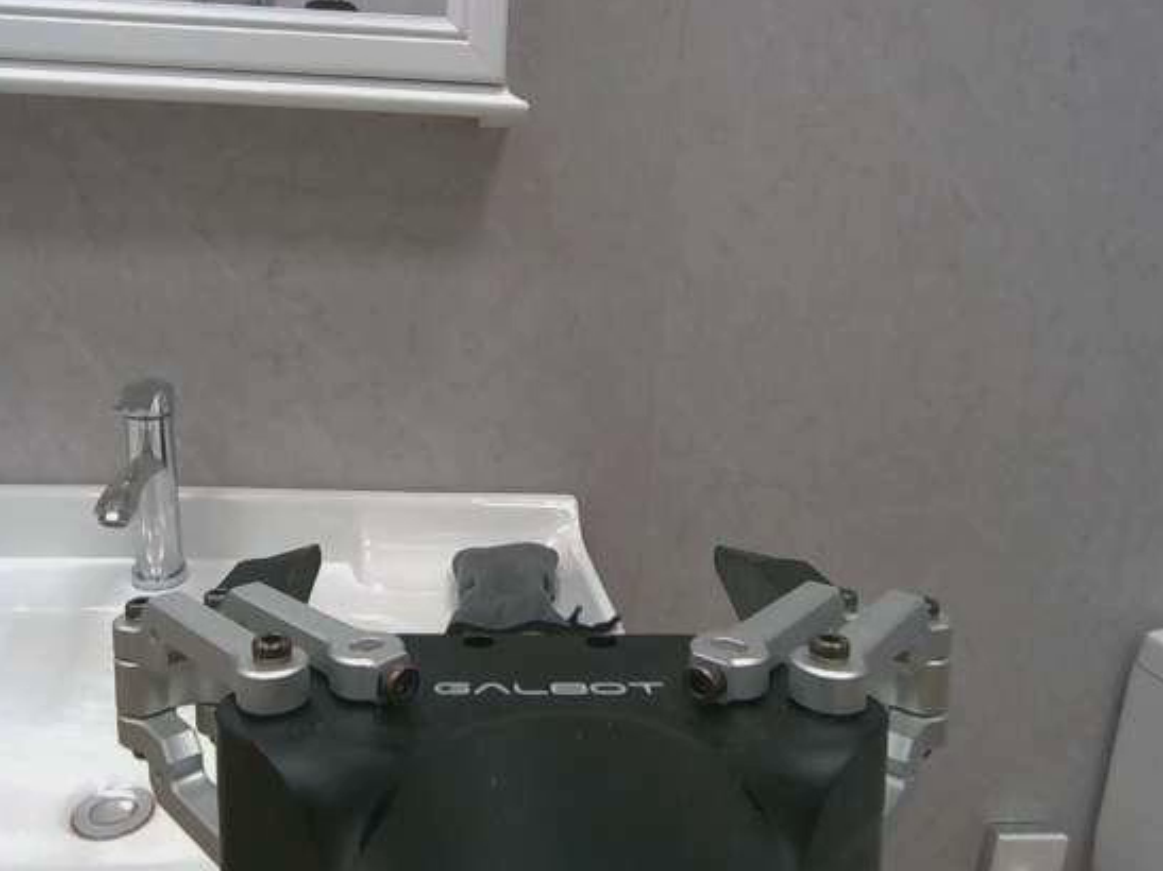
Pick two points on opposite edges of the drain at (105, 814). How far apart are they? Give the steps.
Actual size ≈ 6.4 cm
Endpoints: (71, 814), (152, 814)
Size in the image = 152 − 71 = 81 px
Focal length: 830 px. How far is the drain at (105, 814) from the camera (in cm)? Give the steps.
Distance from the camera = focal length × actual size / size in the image = 830 × 6.4 / 81 = 65.6 cm
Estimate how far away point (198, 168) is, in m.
0.780
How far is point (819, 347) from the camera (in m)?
0.870
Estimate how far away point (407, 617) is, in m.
0.744
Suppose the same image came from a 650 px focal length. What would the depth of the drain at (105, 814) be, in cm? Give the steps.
Distance from the camera = focal length × actual size / size in the image = 650 × 6.4 / 81 = 51.4 cm
